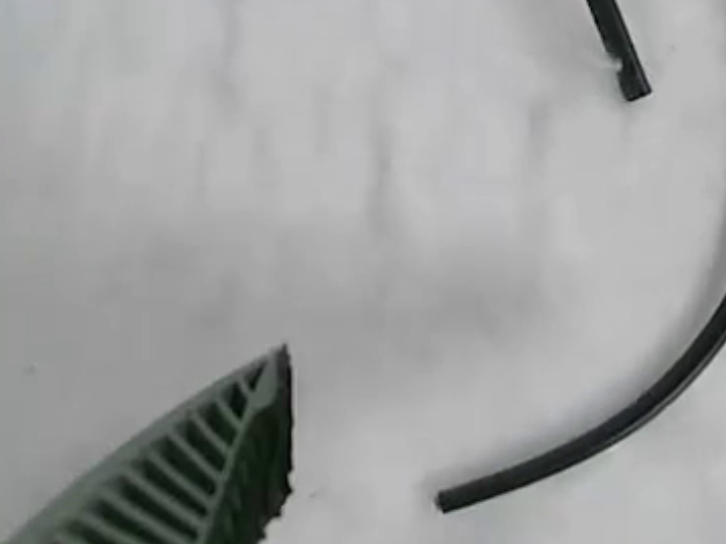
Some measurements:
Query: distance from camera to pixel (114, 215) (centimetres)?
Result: Pixel (114, 215) sits about 17.1 centimetres away.
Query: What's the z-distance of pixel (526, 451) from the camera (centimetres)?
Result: Close to 16.2 centimetres.
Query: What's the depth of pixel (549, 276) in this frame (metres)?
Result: Around 0.165 metres.
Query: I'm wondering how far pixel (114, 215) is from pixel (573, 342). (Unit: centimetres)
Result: About 8.8 centimetres apart.
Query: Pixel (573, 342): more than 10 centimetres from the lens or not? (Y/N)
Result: Y.
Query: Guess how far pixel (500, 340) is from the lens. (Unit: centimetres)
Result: About 16.5 centimetres from the camera.
